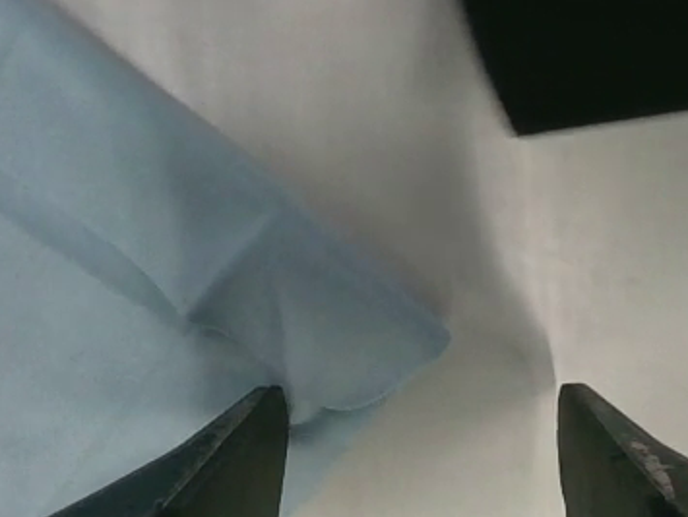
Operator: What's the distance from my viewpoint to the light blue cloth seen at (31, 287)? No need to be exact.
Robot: Approximately 14 cm
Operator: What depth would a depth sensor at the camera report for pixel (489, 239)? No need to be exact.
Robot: Approximately 14 cm
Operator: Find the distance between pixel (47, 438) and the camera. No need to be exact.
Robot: Approximately 15 cm
